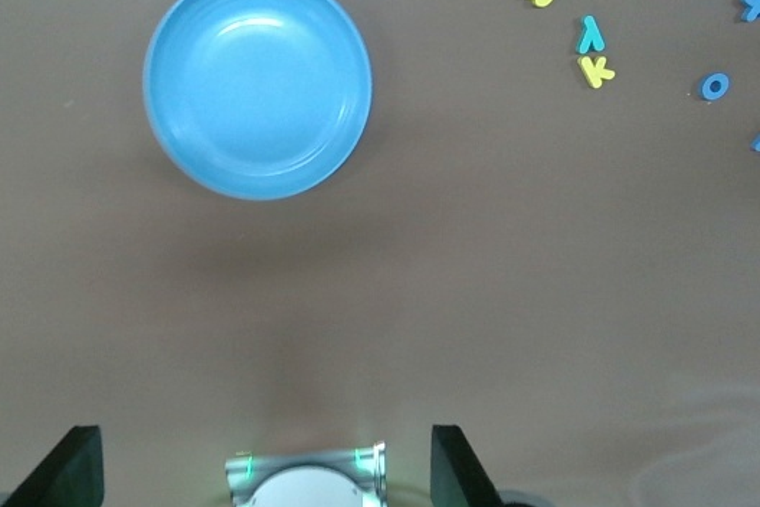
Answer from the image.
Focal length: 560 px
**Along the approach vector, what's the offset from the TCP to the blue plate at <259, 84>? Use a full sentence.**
To be level with the blue plate at <259, 84>, the gripper must still advance 13.8 inches.

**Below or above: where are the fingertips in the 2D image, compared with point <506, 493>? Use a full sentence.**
In the 2D image, the fingertips are above point <506, 493>.

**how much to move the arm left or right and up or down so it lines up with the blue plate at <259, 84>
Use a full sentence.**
The sideways and vertical offset from the gripper's axis to the blue plate at <259, 84> is 1.2 inches to the left and 6.3 inches up.

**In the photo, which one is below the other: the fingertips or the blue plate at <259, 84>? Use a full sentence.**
In the photo, the fingertips are below the blue plate at <259, 84>.

